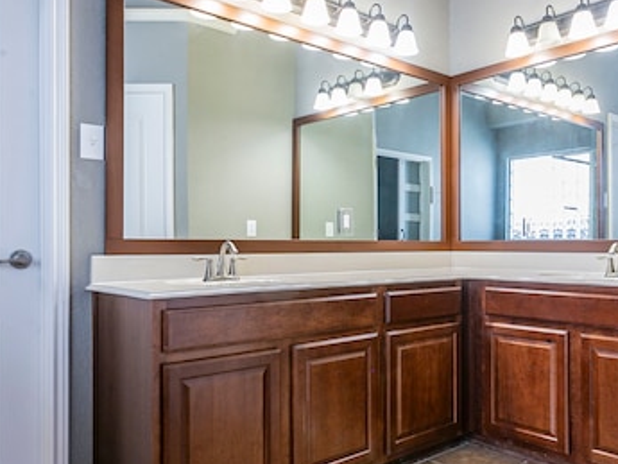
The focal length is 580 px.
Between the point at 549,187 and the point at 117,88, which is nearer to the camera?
the point at 117,88

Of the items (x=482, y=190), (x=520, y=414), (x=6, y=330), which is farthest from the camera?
(x=482, y=190)

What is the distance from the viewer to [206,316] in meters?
1.85

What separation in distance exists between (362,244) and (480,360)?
2.69ft

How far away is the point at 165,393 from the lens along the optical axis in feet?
5.79

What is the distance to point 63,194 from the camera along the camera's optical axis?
205 centimetres

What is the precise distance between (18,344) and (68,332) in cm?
16

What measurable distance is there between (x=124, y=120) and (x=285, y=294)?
0.88 meters

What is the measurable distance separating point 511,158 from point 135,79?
1957 mm

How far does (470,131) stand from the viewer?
3.25m

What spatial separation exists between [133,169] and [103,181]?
0.40ft

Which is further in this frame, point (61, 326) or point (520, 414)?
point (520, 414)

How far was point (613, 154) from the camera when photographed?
8.63ft

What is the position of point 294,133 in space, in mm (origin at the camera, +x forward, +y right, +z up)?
(2699, -58, 457)

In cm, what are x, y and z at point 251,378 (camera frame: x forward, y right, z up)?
(194, -19, -49)

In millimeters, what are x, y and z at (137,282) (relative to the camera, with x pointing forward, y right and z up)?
(2174, -624, -186)

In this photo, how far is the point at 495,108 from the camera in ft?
10.3

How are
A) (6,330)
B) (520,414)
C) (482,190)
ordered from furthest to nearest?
(482,190)
(520,414)
(6,330)

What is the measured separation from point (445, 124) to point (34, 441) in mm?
2548

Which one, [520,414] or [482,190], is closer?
[520,414]

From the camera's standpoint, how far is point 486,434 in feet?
8.55

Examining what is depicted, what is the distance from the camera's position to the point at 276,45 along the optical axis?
2.66 m

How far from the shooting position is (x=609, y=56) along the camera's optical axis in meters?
2.64
